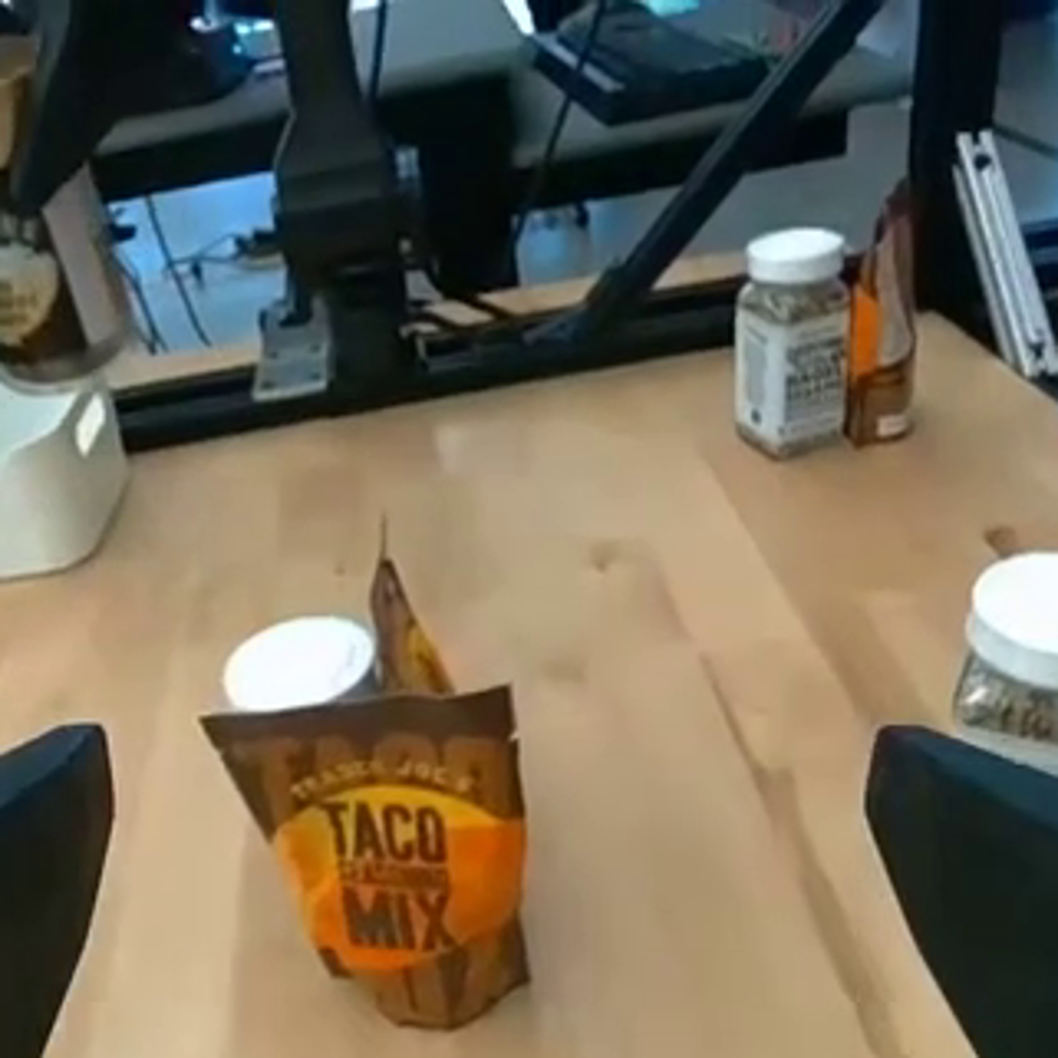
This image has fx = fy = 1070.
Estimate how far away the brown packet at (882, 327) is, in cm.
51.6
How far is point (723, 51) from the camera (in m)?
0.977
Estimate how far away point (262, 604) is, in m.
0.536
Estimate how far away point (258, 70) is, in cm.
100.1
